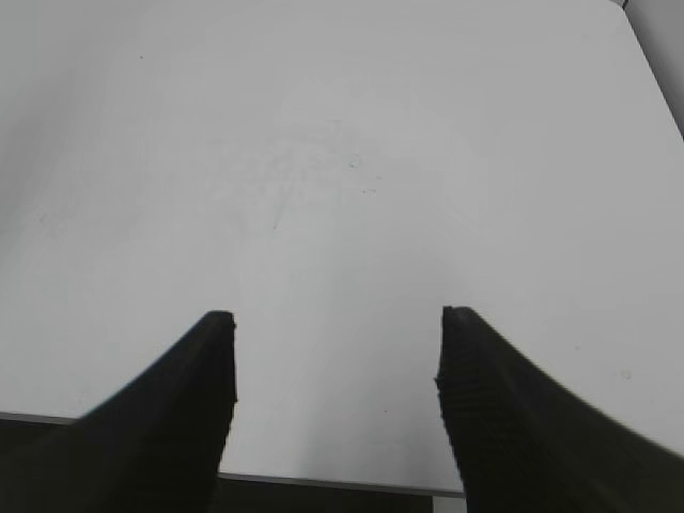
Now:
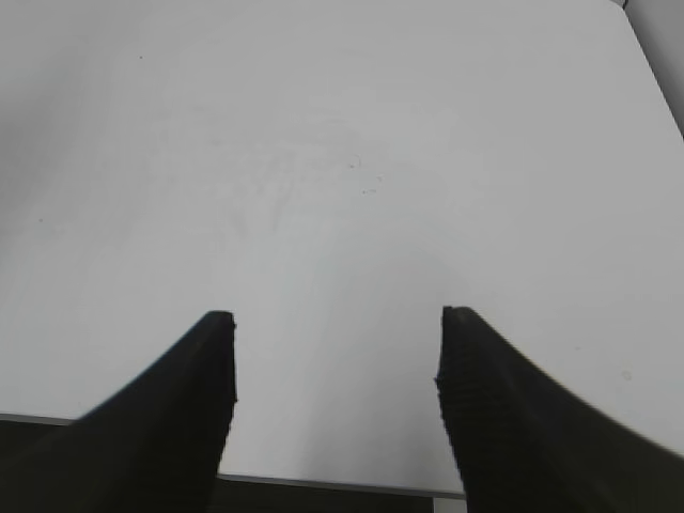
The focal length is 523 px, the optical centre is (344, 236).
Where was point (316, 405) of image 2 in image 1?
[316, 404]
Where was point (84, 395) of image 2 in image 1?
[86, 395]
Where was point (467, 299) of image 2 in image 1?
[467, 299]
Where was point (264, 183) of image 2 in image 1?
[264, 183]
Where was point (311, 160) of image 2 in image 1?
[311, 160]
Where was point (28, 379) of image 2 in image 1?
[29, 379]
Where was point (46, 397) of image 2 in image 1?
[47, 396]
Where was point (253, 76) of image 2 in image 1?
[254, 76]
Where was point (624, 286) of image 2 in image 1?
[623, 286]
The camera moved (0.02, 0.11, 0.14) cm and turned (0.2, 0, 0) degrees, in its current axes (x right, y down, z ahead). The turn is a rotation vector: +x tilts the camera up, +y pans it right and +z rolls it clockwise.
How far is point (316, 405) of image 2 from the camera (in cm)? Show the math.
In image 1: (316, 404)
Lens distortion: small
With the camera's turn undone = (316, 404) rotated by (-0.2, 0, 0) degrees = (316, 406)
Parallax in y = 406 − 405 = 1 px, too small to triangulate
Depth by eye ≈ 34.9 cm
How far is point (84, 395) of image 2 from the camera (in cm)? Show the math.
In image 1: (86, 395)
Lens distortion: small
With the camera's turn undone = (86, 395) rotated by (-0.2, 0, 0) degrees = (86, 397)
Parallax in x = 86 − 84 = 2 px, too small to triangulate
Depth by eye ≈ 34.7 cm
